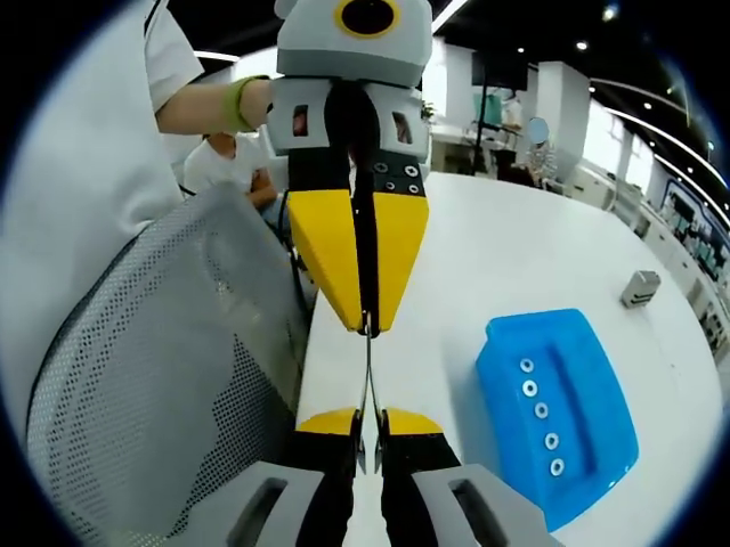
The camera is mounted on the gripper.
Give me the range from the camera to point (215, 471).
10.7 cm.
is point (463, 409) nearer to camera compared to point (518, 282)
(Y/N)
Y.
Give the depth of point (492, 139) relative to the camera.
159.0 cm.
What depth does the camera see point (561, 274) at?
28.8 cm.
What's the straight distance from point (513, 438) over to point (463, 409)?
5.3 cm.
